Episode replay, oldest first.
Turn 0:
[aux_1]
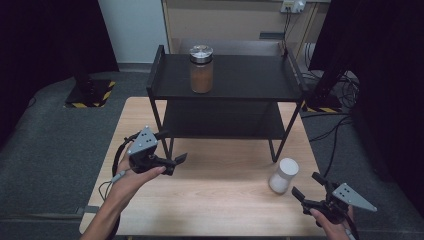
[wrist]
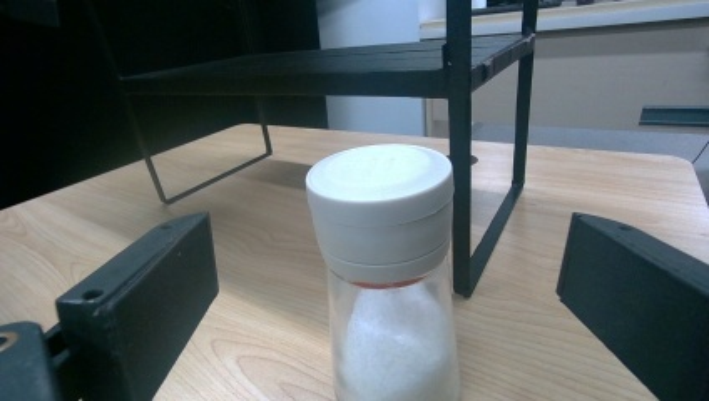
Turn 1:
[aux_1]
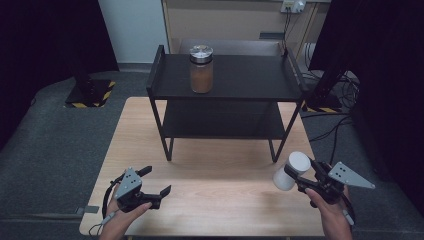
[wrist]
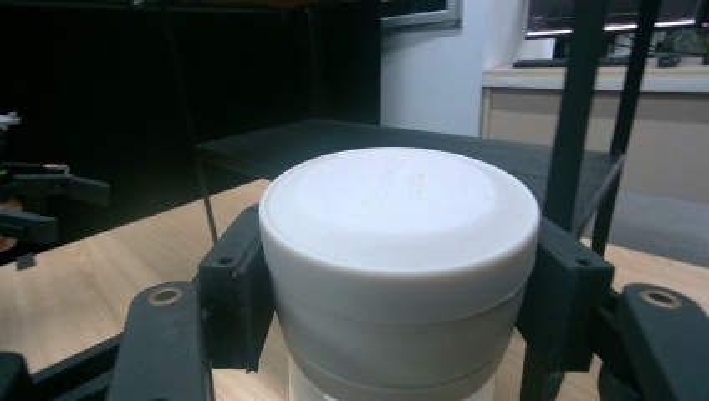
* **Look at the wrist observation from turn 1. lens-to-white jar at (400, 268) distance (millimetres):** 48
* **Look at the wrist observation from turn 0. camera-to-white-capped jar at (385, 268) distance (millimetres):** 132
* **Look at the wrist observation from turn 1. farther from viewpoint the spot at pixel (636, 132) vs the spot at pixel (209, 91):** spot at pixel (209, 91)
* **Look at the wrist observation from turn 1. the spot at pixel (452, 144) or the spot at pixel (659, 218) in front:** spot at pixel (452, 144)
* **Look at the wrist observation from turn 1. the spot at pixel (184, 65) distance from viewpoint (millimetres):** 1359
